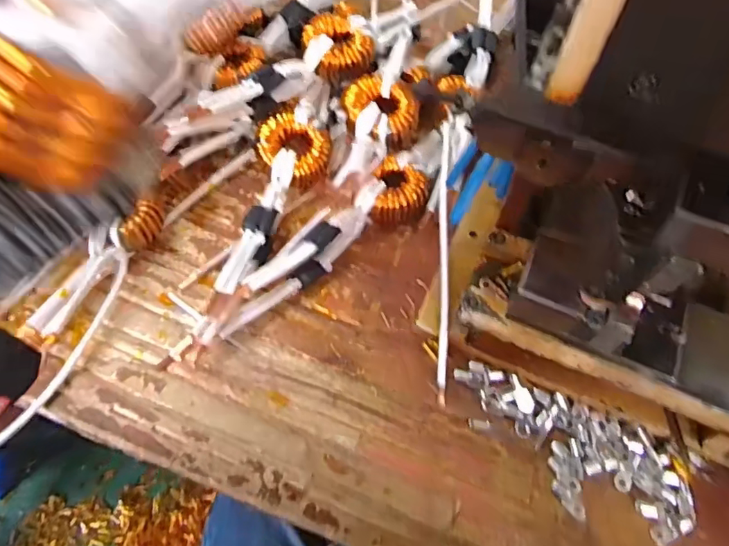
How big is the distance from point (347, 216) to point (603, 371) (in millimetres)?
269

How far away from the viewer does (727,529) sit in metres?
0.434

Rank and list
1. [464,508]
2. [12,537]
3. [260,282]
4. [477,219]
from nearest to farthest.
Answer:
1. [464,508]
2. [260,282]
3. [477,219]
4. [12,537]

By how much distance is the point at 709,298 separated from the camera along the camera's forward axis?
1.674 feet

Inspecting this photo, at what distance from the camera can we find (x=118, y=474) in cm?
108.1

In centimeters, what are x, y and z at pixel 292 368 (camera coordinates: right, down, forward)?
(-6.6, 8.8, 49.1)

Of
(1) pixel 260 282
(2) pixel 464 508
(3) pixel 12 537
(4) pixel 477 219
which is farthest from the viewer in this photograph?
(3) pixel 12 537

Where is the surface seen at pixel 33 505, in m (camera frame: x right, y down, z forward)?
(-0.643, 0.452, 1.040)

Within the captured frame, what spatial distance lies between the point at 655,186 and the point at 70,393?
476 millimetres

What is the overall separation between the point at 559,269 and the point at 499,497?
0.194 meters

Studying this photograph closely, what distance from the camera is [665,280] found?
32.0 cm

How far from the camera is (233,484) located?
436mm

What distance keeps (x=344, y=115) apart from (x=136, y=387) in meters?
0.338

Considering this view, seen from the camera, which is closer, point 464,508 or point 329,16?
point 464,508

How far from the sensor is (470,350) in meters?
0.491

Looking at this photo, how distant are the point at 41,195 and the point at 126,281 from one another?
0.369m

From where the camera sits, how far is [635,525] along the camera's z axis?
0.430 m

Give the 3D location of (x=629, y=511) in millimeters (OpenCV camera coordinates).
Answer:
(216, 194, 436)

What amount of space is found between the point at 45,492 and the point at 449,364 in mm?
971

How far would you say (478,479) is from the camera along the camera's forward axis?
1.468 ft

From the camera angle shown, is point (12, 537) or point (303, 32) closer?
point (303, 32)

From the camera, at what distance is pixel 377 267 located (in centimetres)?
55.2
